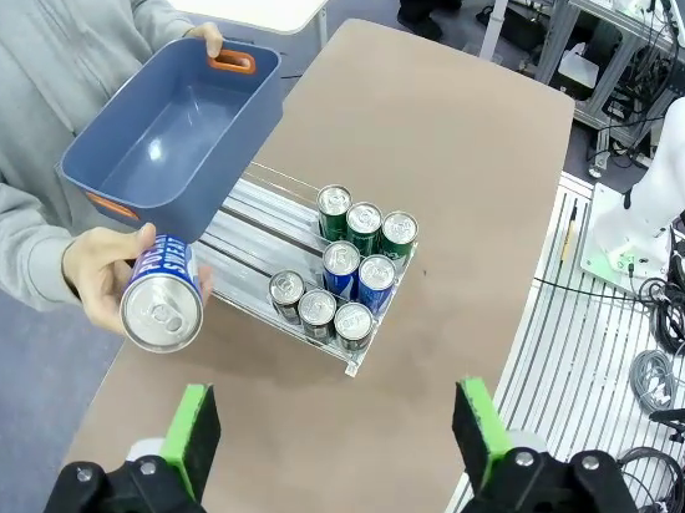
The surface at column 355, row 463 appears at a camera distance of 25.1 in.
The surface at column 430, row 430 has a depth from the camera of 25.8 in.
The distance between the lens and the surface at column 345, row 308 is 23.7 in.
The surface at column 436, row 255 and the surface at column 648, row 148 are 75.8 in apart.
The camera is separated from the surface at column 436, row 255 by 30.3 in.
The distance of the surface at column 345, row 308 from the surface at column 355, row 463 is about 9.9 in.
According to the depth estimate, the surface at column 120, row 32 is 23.2 in from the camera.
